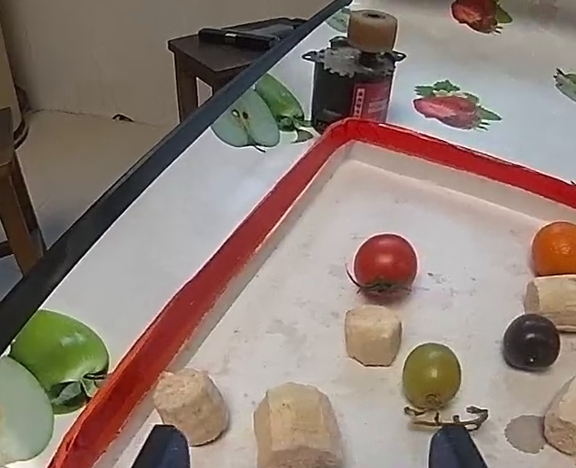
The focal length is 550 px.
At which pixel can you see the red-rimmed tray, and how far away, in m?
(193, 291), 0.237 m

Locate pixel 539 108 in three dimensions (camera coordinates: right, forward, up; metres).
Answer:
(0.231, 0.464, 0.122)

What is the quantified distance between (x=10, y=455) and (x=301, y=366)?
0.434 feet

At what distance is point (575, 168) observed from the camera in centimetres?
38.6

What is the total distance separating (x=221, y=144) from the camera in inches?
13.93

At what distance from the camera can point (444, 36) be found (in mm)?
588

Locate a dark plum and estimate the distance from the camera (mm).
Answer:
(530, 342), 227 mm

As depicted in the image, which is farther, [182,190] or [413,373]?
[182,190]

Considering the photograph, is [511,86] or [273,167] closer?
[273,167]

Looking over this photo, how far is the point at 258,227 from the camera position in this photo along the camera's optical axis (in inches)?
11.00

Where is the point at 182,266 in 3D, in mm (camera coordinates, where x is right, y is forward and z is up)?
(-54, 277, -16)

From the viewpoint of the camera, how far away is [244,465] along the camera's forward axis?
199 millimetres

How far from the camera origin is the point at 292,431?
185 millimetres

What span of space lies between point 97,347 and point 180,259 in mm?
66

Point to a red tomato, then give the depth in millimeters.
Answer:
[385,262], 257 millimeters

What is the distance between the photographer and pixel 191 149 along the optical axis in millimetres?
339

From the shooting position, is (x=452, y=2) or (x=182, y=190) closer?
(x=182, y=190)

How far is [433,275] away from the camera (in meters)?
0.285

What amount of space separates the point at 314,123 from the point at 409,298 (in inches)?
6.85

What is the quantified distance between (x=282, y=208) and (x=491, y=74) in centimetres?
33.3

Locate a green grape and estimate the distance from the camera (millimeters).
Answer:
(432, 372), 212 millimeters
